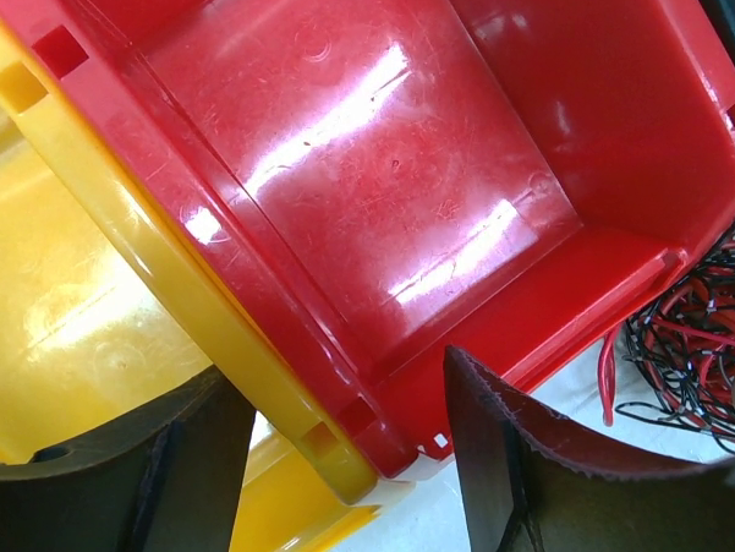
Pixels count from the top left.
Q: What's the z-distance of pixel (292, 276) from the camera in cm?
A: That's 17.1 centimetres.
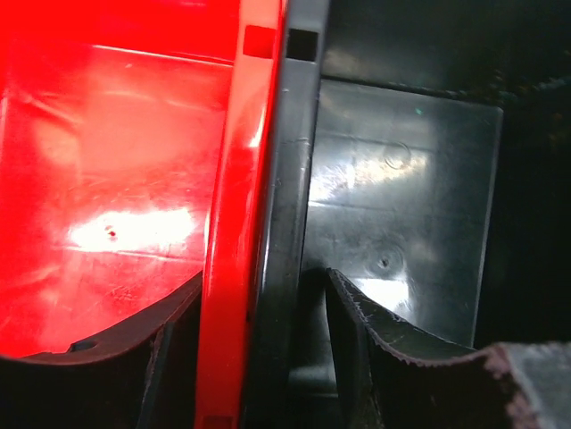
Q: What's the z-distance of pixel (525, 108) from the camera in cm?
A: That's 15.0 centimetres.
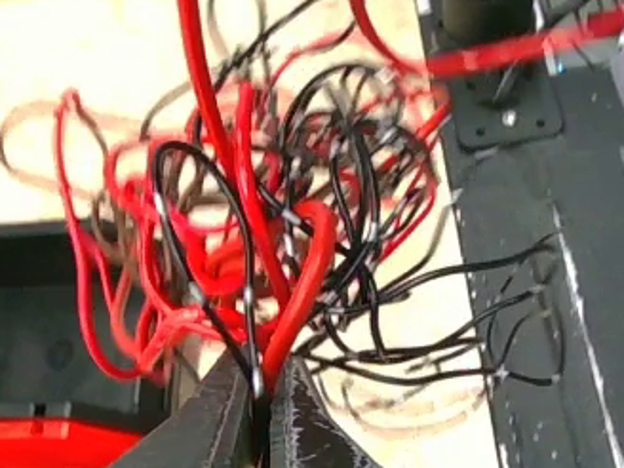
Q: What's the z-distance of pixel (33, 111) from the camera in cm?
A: That's 58.7 centimetres.
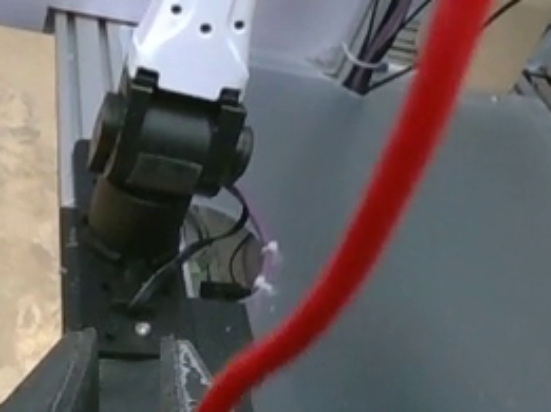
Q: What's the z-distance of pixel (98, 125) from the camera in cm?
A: That's 47.8 centimetres.
